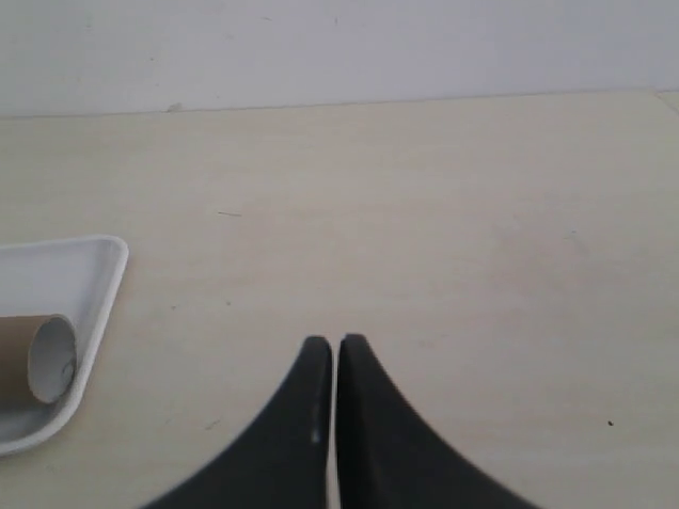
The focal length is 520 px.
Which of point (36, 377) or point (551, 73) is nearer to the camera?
point (36, 377)

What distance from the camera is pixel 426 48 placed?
607mm

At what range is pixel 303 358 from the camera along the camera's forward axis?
0.104m

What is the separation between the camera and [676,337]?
337 millimetres

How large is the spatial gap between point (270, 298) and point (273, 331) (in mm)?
33

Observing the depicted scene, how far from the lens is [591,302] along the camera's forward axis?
36.5 centimetres

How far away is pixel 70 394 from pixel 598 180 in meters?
0.457

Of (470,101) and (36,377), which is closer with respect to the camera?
(36,377)

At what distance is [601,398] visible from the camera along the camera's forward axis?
1.006 ft

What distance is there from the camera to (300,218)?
469 mm

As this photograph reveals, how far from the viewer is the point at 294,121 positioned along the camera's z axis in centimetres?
63.3

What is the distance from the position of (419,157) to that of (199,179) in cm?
22.7

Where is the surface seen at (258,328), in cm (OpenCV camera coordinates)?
(-5.6, 5.1, 36.7)

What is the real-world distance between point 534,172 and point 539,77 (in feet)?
0.611

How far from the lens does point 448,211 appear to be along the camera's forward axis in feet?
1.516

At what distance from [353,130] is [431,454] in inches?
21.86

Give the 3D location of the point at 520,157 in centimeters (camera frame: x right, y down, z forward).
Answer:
(18.2, -9.8, 52.9)

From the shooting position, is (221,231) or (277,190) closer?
(221,231)

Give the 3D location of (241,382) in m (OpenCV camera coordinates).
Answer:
(-0.061, 0.080, 0.332)

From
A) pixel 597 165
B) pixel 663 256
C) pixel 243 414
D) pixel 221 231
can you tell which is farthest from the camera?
pixel 597 165

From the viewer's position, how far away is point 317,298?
1.267ft

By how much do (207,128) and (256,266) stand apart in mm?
280

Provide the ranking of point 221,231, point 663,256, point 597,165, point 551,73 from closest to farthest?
point 663,256, point 221,231, point 597,165, point 551,73
